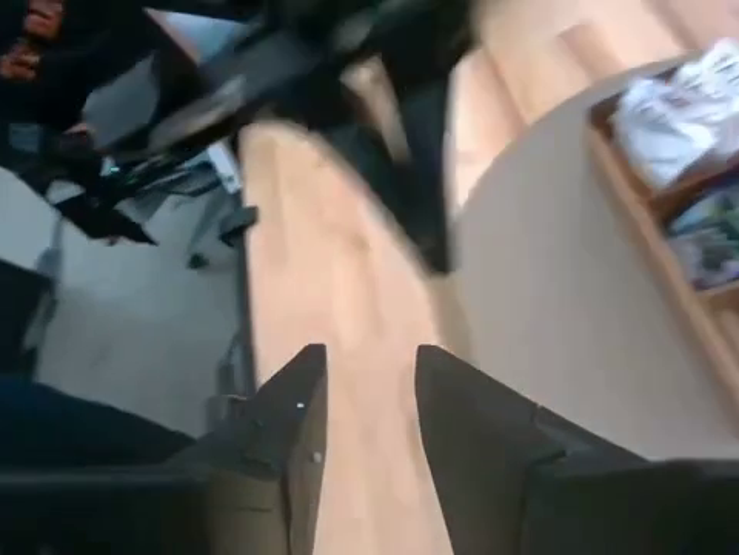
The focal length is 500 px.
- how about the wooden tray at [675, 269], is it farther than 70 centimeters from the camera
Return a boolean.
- False
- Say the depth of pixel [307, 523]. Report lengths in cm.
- Around 7.5 centimeters.
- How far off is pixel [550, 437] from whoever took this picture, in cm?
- Looks like 6.8 centimeters.
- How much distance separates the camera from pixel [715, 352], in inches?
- It's about 12.3 inches away.
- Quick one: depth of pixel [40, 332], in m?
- 2.240 meters, roughly.
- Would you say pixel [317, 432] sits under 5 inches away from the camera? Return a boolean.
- True
